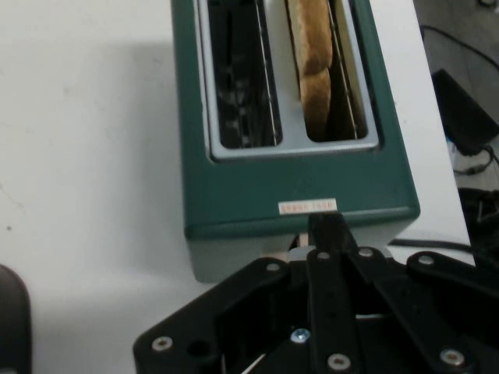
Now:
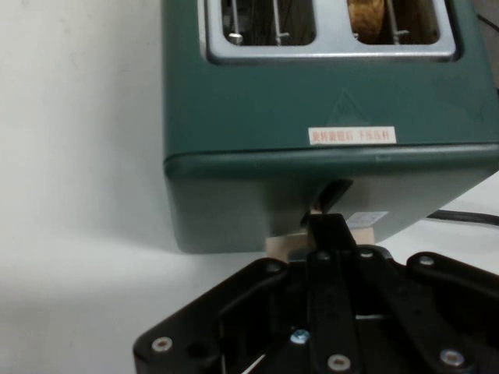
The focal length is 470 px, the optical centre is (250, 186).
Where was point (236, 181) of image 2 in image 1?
[232, 239]
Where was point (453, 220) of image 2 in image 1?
[412, 249]
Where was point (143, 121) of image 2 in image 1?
[164, 180]
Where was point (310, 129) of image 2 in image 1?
[279, 203]
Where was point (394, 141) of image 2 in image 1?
[336, 208]
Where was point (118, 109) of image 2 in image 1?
[144, 171]
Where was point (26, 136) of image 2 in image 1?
[74, 197]
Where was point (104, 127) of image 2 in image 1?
[134, 186]
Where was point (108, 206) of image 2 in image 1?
[139, 249]
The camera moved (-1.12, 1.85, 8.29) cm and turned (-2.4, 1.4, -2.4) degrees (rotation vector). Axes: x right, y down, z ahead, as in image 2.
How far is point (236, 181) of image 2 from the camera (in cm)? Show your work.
In image 1: (232, 239)
Lens distortion: small
Corrected for the turn = (232, 239) rotated by (2.4, -1.4, 2.4) degrees = (219, 218)
Parallax in y = 218 - 181 = 37 px
Pixels from centre = 218 - 186 = 32 px
Depth = (focal length * move down - pixels from centre * move ahead) / parallax = (470 * 1.85 - 32 * 8.29) / 37 = (869.5 - 265.28) / 37 = 604.22 / 37 = 16.3 cm
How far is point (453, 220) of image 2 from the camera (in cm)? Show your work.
In image 1: (412, 249)
Lens distortion: small
Corrected for the turn = (412, 249) rotated by (2.4, -1.4, 2.4) degrees = (396, 235)
Parallax in x = 396 - 453 = -57 px
Pixels from centre = 396 - 250 = 146 px
Depth = (focal length * move right - pixels from centre * move ahead) / parallax = (470 * (-1.12) - 146 * 8.29) / (-57) = (-526.4 - 1210.34) / (-57) = -1736.74 / (-57) = 30.5 cm
